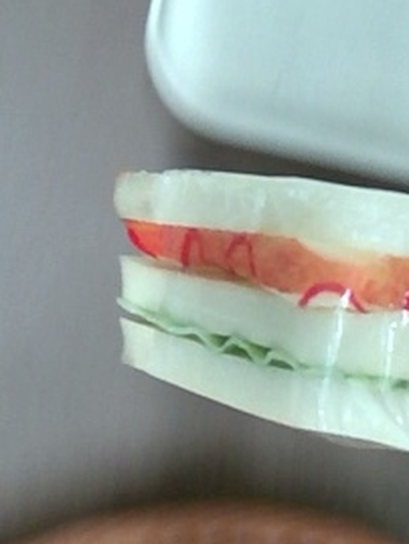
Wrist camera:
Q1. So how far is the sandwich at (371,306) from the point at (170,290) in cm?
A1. 4.2 cm

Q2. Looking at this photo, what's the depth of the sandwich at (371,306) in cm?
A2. 12.8 cm

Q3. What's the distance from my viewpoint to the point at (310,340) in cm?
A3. 13.3 cm

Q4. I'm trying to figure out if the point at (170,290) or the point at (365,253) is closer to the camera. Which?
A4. The point at (365,253)

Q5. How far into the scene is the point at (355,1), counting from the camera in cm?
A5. 29.9 cm

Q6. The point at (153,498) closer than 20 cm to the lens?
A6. No

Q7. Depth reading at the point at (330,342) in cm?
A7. 13.0 cm

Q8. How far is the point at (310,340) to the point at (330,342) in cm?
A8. 0.4 cm

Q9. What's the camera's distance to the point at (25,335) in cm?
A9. 28.7 cm

